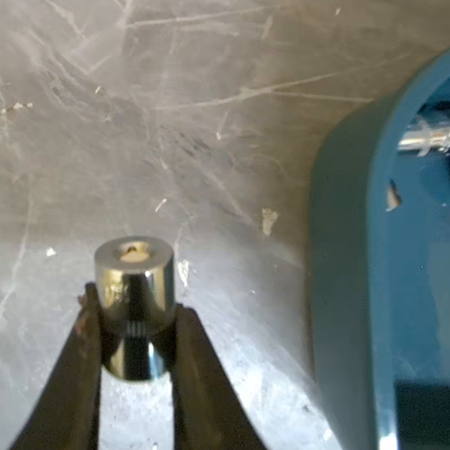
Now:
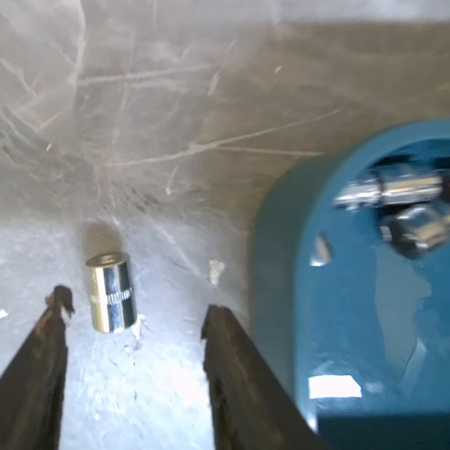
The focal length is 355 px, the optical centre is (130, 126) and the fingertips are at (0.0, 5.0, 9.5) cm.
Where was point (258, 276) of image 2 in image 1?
[315, 227]
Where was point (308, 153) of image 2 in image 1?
[370, 99]
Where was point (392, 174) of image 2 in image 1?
out of view
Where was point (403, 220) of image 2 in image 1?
out of view
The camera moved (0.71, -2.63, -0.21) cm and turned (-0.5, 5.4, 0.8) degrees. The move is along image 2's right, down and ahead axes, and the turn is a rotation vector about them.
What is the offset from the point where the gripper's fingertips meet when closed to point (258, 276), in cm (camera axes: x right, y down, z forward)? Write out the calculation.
Match in image 1: (315, 227)
Lens distortion: small
Without the rotation = (315, 227) rotated by (0.5, -5.4, -0.8) degrees = (275, 217)
Disparity in y = 217 - 276 = -59 px
Pixels from centre = 217 - 126 = 91 px
Depth = (focal length · move down - pixels from centre · move ahead) / disparity = (355 · (-2.63) - 91 · (-0.21)) / (-59) = (-933.65 - (-19.11)) / (-59) = -914.54 / (-59) = 15.5 cm
Right of the camera ≈ 5.6 cm
Down from the camera ≈ 6.1 cm
From the fingertips = (right, down, depth) - fingertips = (5.6, 6.1, 15.5) - (0.0, 5.0, 9.5) = (5.6, 1.1, 6.0) cm
Is that point where the fingertips would close? no
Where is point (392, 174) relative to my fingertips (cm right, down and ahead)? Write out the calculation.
Match in image 1: out of view, so can't triangulate
Estimated depth ≈ 15.7 cm
Right of the camera = (x - centre x) · depth / focal length = (392 - 130) · 15.7 / 355 = 11.6 cm
Down from the camera = (y - centre y) · depth / focal length = (174 - 126) · 15.7 / 355 = 2.1 cm
From the fingertips = (right, down, depth) - fingertips = (11.6, 2.1, 15.7) - (0.0, 5.0, 9.5) = (11.6, -2.9, 6.2) cm
Is that point where the fingertips would close? no
